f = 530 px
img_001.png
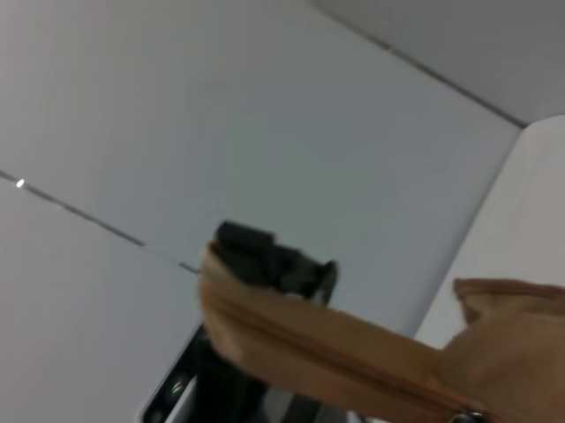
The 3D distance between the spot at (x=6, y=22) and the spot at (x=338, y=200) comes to 52.0 centimeters.
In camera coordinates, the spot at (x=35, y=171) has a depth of 74.5 centimeters.
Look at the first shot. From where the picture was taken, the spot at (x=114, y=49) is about 74.4 centimeters away.
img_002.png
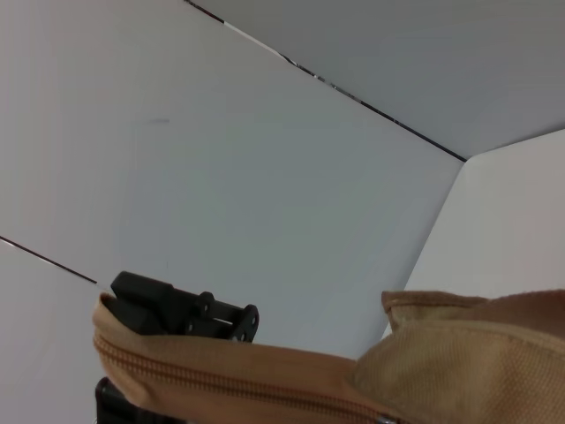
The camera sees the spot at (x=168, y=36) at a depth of 76.3 centimeters.
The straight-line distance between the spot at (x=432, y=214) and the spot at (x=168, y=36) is 47.0 centimeters.
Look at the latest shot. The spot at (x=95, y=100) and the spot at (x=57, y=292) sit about 26.9 centimeters from each other.
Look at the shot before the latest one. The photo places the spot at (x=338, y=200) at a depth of 78.7 centimeters.
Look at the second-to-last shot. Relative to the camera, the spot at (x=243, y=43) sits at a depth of 75.9 centimeters.
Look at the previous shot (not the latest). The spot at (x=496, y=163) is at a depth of 80.6 centimeters.
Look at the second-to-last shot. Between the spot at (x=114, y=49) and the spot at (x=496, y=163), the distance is 57.5 centimeters.
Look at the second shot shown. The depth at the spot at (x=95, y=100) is 74.7 centimeters.
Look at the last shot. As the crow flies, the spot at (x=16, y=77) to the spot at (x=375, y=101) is 50.0 centimeters.
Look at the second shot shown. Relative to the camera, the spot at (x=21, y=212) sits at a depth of 73.2 centimeters.
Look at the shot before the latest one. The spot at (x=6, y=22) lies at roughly 73.0 centimeters from the camera.
